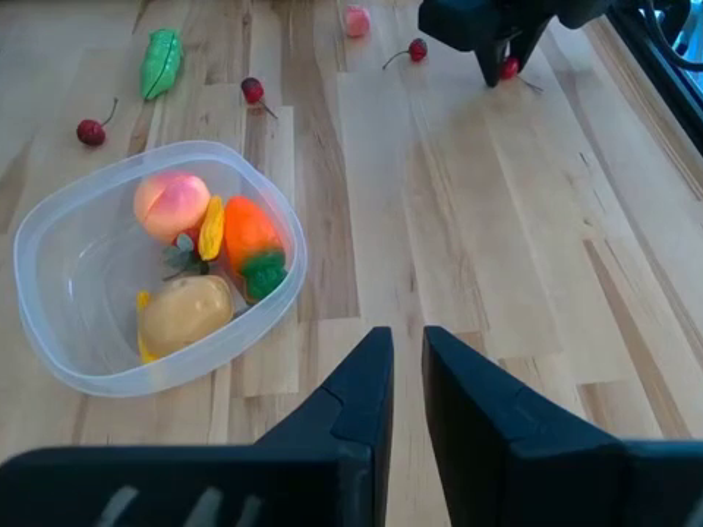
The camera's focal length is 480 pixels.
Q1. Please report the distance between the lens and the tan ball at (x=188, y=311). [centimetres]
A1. roughly 28.7 cm

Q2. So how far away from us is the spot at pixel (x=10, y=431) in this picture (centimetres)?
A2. roughly 29.1 cm

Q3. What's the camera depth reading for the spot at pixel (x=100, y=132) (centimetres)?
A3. roughly 42.8 cm

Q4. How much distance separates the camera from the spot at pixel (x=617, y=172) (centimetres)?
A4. roughly 40.8 cm

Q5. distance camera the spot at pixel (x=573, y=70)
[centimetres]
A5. roughly 49.1 cm

